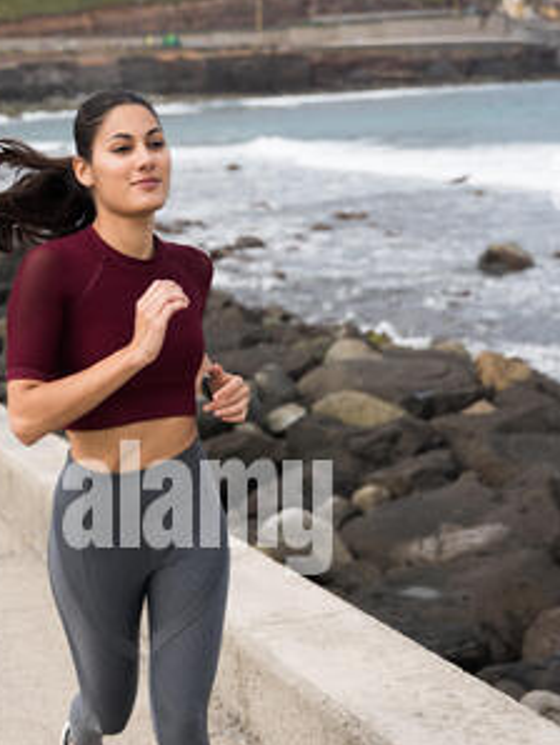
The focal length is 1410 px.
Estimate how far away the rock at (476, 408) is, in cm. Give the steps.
Edges: (461, 410), (495, 408)
Real span ≈ 24.2 cm
Span in pixels = sqrt((495 - 461)^2 + (410 - 408)^2) = 34 px
Distance from the camera = focal length * real span / span in pixels = 1410 * 24.2 / 34 = 1003.6 cm
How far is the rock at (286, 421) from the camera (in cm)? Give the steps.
Edges: (269, 431), (302, 405)
Real span ≈ 27.7 cm
Span in pixels = sqrt((302 - 269)^2 + (431 - 405)^2) = 42 px
Distance from the camera = focal length * real span / span in pixels = 1410 * 27.7 / 42 = 929.9 cm
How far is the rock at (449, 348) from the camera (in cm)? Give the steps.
Edges: (431, 344), (471, 356)
Real span ≈ 37.9 cm
Span in pixels = sqrt((471 - 431)^2 + (356 - 344)^2) = 42 px
Distance from the camera = focal length * real span / span in pixels = 1410 * 37.9 / 42 = 1272.4 cm
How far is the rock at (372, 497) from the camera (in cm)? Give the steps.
Edges: (352, 505), (386, 487)
Real span ≈ 20.6 cm
Span in pixels = sqrt((386 - 352)^2 + (505 - 487)^2) = 38 px
Distance from the camera = focal length * real span / span in pixels = 1410 * 20.6 / 38 = 764.4 cm
